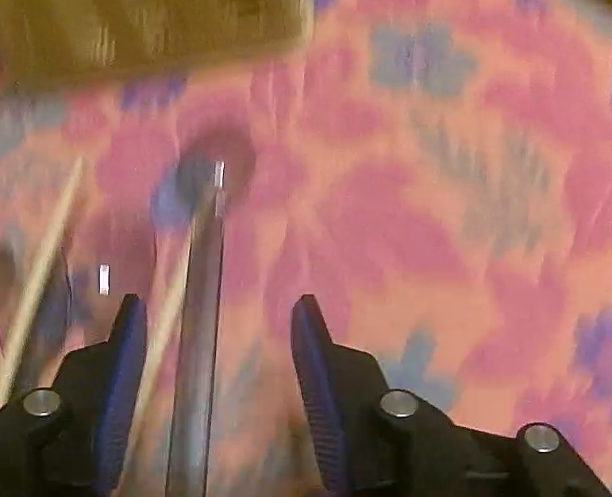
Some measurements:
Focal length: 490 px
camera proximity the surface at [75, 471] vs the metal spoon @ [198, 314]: the surface at [75, 471]
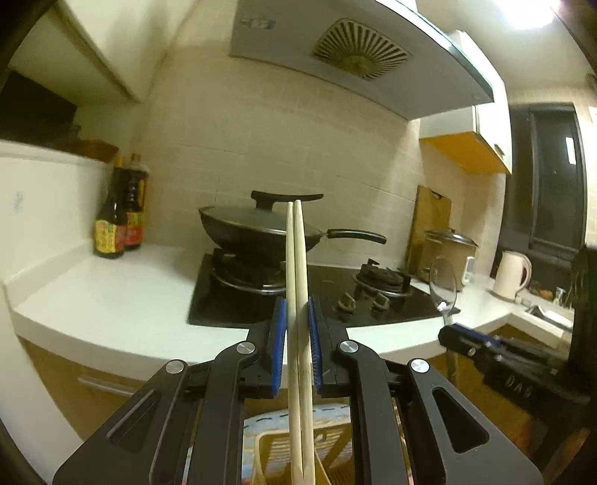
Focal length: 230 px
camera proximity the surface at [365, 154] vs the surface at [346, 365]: the surface at [346, 365]
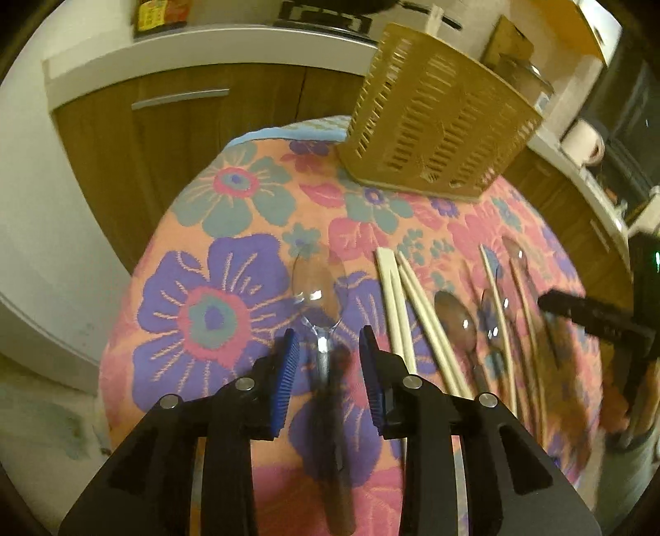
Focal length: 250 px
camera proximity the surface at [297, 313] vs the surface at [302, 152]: the surface at [297, 313]
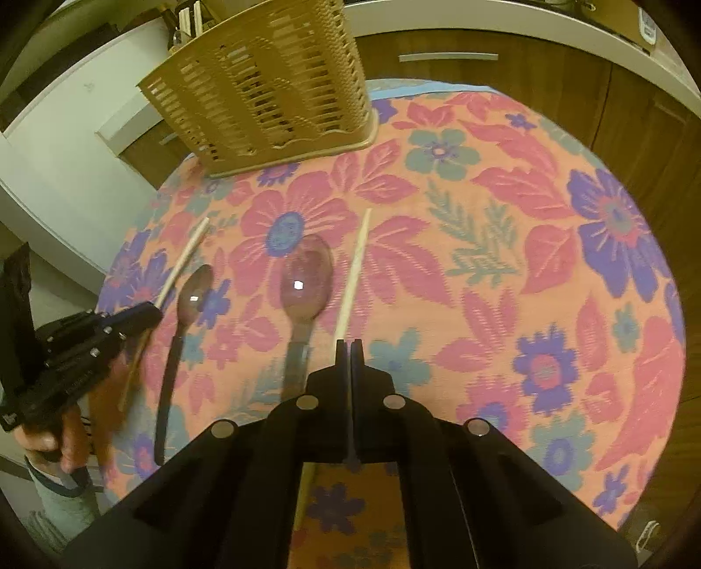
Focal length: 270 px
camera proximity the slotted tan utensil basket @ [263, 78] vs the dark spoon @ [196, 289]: the slotted tan utensil basket
